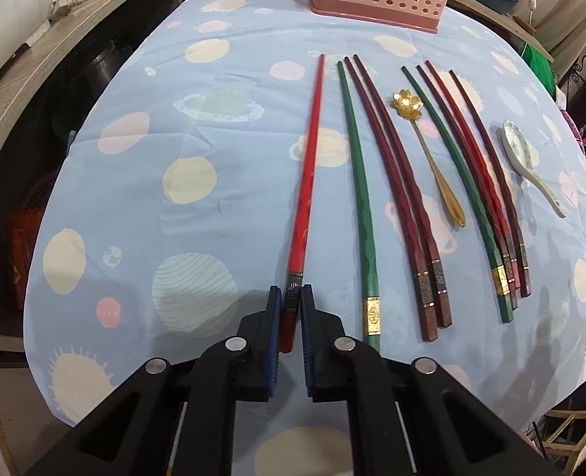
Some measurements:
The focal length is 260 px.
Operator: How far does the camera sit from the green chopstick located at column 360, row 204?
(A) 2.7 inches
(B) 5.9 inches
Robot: B
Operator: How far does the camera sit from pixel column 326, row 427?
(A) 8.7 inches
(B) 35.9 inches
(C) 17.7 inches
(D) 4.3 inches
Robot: D
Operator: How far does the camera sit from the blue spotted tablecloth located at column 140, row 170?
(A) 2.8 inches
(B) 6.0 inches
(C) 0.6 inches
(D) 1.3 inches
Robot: B
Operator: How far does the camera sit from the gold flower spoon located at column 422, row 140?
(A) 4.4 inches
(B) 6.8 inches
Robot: B
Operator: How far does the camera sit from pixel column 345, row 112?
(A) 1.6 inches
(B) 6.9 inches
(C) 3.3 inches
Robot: B
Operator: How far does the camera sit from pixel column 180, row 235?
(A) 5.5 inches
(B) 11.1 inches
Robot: A
